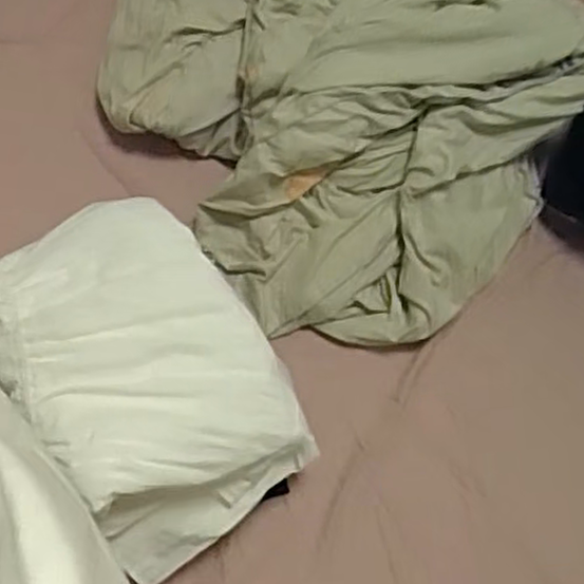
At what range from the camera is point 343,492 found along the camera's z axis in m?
1.00

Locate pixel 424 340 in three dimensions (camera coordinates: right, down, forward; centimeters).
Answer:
(16.6, 6.0, 101.7)

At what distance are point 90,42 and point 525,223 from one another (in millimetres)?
676

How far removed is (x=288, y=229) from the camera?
1008 millimetres

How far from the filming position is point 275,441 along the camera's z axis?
2.599ft

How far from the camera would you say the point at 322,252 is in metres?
1.00

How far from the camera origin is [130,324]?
78.1 cm

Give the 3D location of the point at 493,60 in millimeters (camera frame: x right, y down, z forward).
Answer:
(236, -273, 924)

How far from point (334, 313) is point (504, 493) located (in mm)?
304

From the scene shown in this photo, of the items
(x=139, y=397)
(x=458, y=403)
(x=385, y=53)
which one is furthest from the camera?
(x=458, y=403)

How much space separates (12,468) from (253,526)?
638mm

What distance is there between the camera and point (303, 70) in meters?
0.93

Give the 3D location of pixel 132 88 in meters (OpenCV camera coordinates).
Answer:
(-0.223, -0.286, 1.061)

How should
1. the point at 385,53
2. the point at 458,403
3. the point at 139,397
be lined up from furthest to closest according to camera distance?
1. the point at 458,403
2. the point at 385,53
3. the point at 139,397

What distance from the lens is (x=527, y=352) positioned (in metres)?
1.07

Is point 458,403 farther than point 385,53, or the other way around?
point 458,403

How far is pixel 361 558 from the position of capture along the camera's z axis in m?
0.98

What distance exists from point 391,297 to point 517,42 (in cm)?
34.5

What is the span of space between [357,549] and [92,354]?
0.43 metres

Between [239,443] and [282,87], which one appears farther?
[282,87]

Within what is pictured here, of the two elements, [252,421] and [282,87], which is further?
[282,87]

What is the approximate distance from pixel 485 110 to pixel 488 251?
7.33 inches

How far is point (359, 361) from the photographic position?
1.02m
